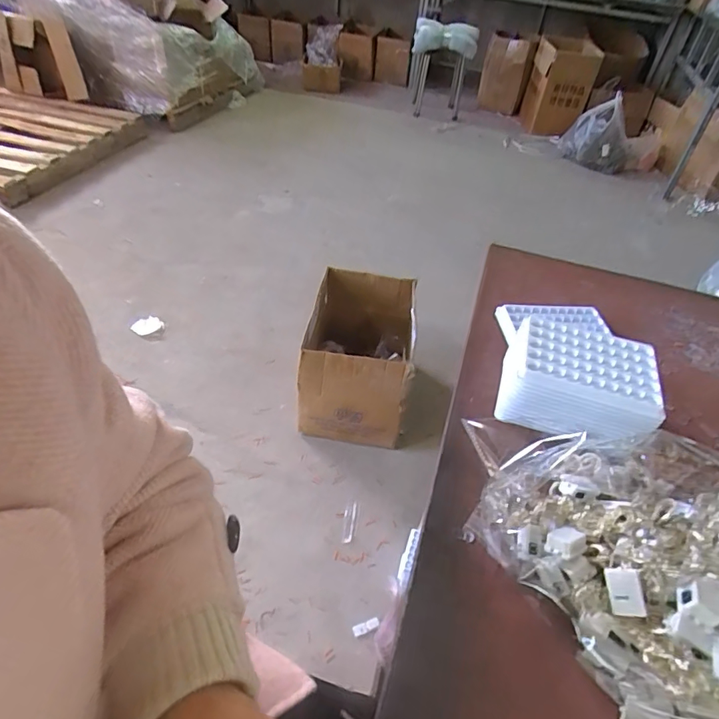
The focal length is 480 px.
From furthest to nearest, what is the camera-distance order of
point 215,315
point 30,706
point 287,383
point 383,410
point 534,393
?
point 215,315, point 287,383, point 383,410, point 534,393, point 30,706

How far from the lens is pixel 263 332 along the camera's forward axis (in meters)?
1.584

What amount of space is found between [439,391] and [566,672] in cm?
118.5

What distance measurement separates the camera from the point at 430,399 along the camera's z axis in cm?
149.1

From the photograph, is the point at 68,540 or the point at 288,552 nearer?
the point at 68,540

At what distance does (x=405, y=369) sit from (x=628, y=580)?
2.733ft

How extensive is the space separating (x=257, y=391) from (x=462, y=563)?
3.717ft

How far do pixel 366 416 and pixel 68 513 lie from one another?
103.0 centimetres

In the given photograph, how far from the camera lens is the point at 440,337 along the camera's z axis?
1558mm

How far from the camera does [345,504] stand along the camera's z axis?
1.199 meters

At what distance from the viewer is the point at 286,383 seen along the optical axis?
141.8cm

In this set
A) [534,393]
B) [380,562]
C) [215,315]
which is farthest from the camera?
[215,315]

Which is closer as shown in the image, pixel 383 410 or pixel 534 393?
pixel 534 393

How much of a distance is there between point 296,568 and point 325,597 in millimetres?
94

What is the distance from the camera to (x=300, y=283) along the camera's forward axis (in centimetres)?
186.2

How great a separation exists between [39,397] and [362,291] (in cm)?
124.3

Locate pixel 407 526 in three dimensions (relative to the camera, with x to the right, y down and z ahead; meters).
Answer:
(0.115, 0.396, 1.135)

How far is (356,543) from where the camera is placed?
112.6 cm

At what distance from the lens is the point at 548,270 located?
0.657 metres

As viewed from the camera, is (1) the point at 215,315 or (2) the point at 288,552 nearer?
(2) the point at 288,552

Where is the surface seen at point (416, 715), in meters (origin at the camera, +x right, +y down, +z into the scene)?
(0.036, 0.226, 0.303)

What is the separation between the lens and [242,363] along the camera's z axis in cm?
153.7

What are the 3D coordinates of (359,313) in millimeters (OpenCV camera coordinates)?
(-1, -140, 1446)
